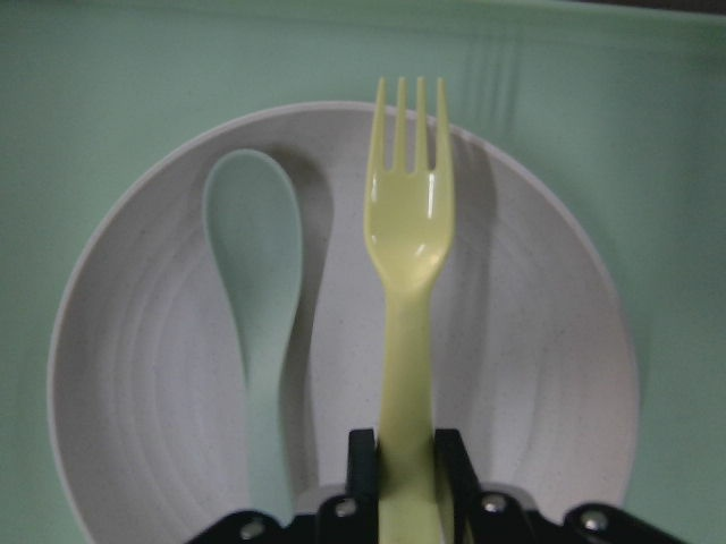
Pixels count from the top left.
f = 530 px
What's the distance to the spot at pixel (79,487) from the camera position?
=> 19.5cm.
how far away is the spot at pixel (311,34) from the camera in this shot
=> 21.5cm.
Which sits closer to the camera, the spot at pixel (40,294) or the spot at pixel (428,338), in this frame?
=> The spot at pixel (428,338).
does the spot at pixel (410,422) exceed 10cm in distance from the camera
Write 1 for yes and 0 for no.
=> 1
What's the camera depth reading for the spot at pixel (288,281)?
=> 20.7cm.
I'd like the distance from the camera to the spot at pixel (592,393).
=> 19.3cm.
